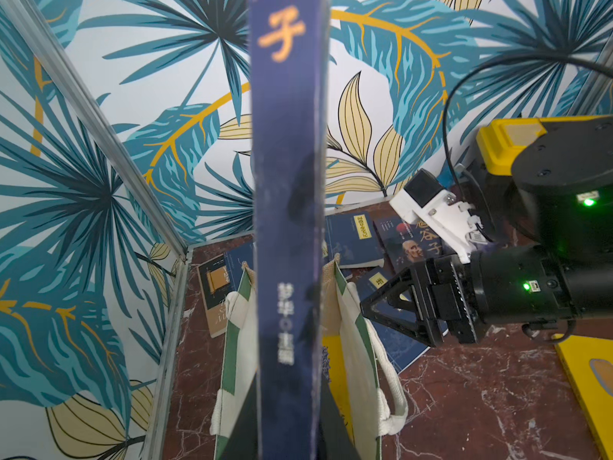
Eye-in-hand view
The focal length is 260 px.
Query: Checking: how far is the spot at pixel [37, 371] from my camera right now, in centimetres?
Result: 31.5 centimetres.
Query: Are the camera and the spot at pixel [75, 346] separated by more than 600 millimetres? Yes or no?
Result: No.
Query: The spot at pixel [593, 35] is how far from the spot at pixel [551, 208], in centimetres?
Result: 84.6 centimetres.
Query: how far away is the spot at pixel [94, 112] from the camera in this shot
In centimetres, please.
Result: 49.4 centimetres.
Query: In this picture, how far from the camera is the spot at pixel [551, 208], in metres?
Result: 0.163 metres.
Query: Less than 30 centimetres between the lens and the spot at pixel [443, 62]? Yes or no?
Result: No.
